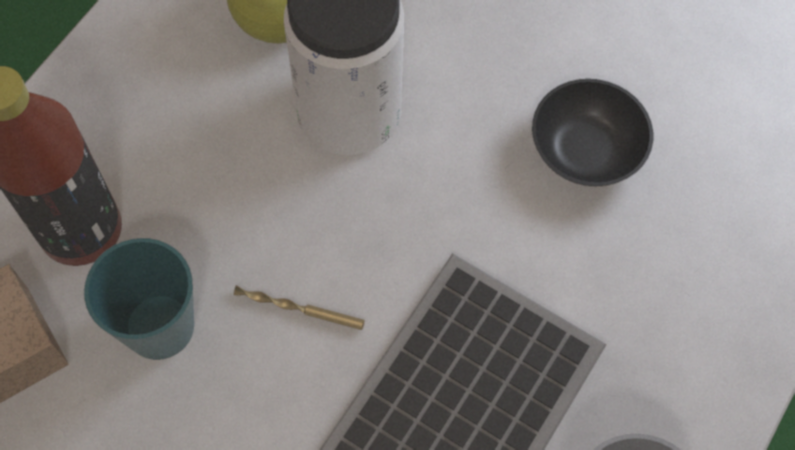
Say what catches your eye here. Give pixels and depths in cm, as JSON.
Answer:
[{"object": "cup", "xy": [142, 297], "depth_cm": 83.1}]

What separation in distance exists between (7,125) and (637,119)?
46.4 cm

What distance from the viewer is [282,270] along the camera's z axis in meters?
0.850

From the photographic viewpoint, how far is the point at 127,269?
79.4cm

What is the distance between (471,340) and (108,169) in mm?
310

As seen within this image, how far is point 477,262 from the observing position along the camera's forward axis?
0.855m

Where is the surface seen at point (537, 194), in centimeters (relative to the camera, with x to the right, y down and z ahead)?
(10.8, -2.3, 87.8)

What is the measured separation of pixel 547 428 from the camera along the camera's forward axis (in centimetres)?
79.0

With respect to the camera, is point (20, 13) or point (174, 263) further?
point (20, 13)

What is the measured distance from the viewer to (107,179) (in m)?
0.879

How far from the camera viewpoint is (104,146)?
890 millimetres

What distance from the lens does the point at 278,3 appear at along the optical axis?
2.858ft

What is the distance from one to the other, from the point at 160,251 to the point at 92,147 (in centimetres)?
15.6

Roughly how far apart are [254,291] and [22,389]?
0.177 metres

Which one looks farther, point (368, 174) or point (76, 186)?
point (368, 174)

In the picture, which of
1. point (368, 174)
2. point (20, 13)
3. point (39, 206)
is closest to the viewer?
point (39, 206)

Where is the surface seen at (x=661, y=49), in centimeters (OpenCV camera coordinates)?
(21.6, -14.4, 93.4)

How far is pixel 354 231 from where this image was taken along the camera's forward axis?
86.4 cm
